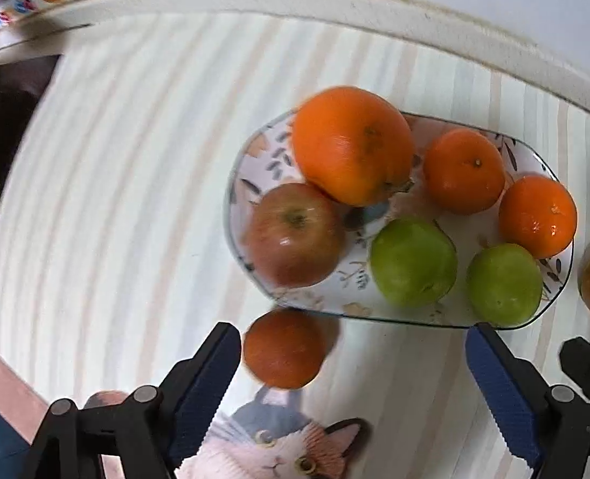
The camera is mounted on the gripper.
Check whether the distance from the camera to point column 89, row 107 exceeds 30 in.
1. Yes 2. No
2. No

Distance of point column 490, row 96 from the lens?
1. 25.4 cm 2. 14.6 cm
1. 25.4 cm

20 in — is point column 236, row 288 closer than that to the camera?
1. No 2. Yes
2. Yes

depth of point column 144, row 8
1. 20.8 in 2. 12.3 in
2. 12.3 in

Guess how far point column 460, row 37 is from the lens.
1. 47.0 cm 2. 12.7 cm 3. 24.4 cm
3. 24.4 cm

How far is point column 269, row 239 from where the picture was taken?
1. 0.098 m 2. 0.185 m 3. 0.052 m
2. 0.185 m

